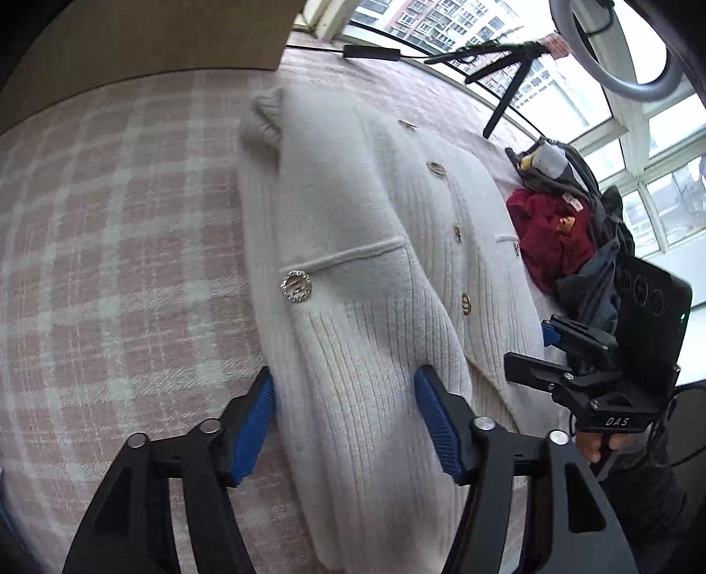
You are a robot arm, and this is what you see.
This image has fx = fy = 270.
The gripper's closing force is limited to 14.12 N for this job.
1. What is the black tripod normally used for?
Holding a device steady
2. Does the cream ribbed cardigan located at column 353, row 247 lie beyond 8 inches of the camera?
no
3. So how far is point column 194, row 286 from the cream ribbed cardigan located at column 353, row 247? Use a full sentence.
The 3D distance between point column 194, row 286 and the cream ribbed cardigan located at column 353, row 247 comes to 3.3 inches.
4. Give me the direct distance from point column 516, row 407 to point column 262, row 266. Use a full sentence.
The distance from point column 516, row 407 to point column 262, row 266 is 7.2 inches.
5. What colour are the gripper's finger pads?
Blue
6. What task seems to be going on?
Folding clothes
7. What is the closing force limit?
The closing force limit is 14.12 N.
